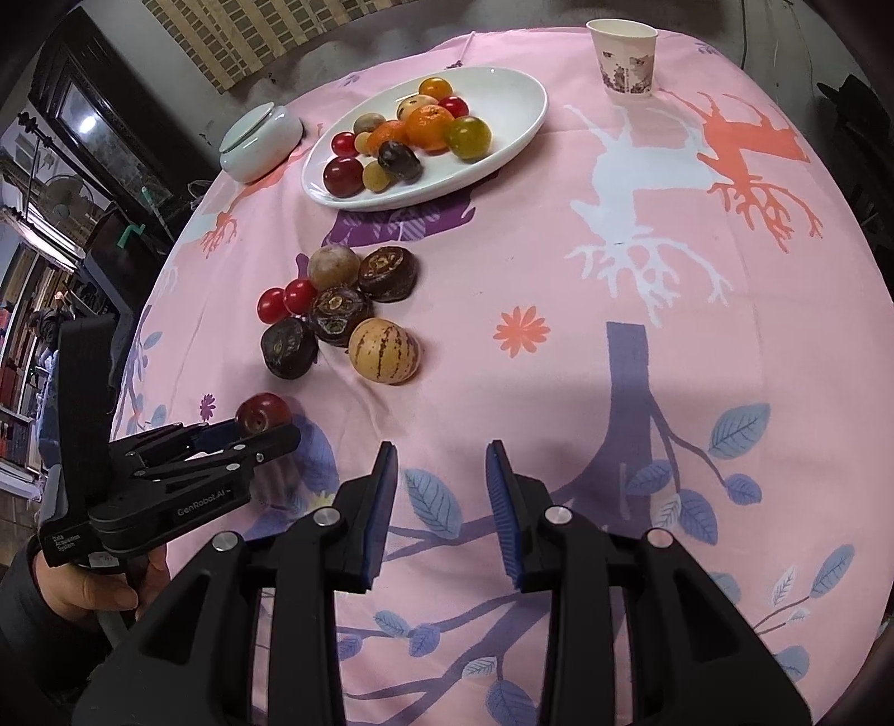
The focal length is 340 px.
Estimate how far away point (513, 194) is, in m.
0.23
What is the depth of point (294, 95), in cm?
84.5
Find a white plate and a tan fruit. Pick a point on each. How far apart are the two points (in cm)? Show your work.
White plate: at (510, 101), depth ~ 27.2 cm
Tan fruit: at (383, 351), depth ~ 18.3 cm
Offset across the image ~ 28.1 cm
Depth offset = 27.2 - 18.3 = 8.9 cm
Total distance = sqrt(offset across the image**2 + depth offset**2) = sqrt(28.1**2 + 8.9**2) = 29.5 cm
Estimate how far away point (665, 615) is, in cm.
4.0
